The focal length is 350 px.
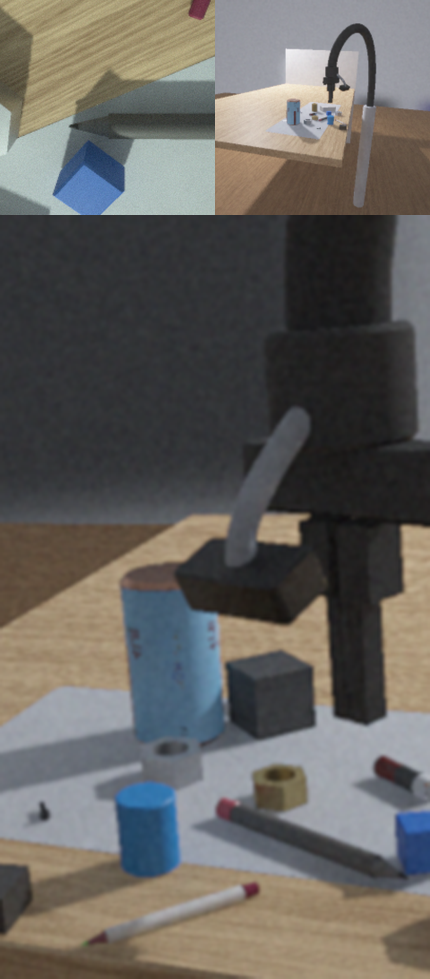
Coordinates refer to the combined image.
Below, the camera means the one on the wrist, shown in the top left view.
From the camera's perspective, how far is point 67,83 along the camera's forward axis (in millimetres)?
177

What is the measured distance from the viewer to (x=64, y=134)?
0.612ft

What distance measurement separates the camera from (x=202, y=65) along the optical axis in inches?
6.73

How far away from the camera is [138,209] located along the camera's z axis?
20.1 cm

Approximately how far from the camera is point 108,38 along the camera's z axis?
0.554 ft

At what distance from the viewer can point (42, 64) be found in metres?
0.175

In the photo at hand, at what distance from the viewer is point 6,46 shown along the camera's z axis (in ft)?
0.565
